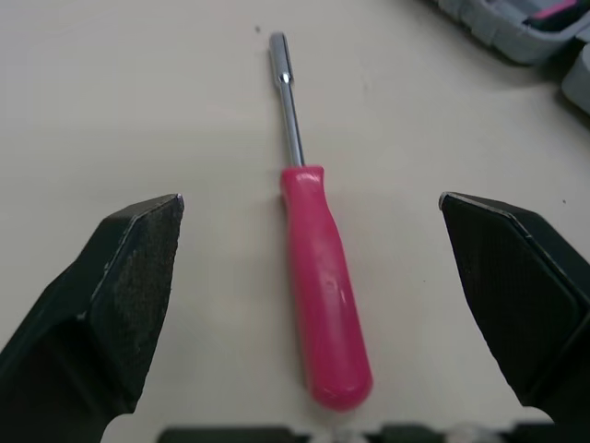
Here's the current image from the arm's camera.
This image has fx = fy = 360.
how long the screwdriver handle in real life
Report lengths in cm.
9.5 cm.
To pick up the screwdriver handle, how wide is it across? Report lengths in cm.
2.1 cm.
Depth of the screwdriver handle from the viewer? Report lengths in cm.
12.7 cm.
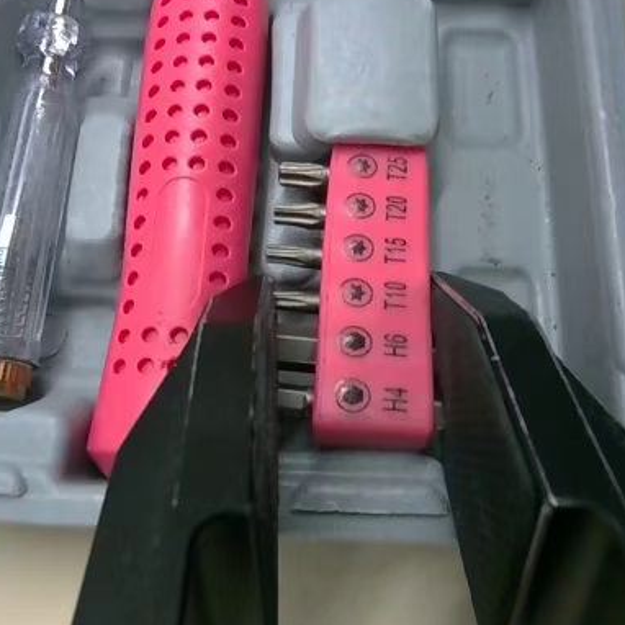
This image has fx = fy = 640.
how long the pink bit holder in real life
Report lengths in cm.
4.7 cm.
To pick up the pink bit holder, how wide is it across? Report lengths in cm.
1.6 cm.
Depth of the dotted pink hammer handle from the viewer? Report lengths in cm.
9.8 cm.
